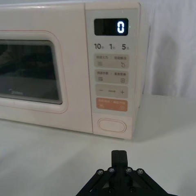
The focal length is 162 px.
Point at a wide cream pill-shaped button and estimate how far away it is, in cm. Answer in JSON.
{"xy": [111, 125], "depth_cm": 31.5}
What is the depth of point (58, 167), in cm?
27.5
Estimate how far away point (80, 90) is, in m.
0.298
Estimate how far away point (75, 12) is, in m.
0.241
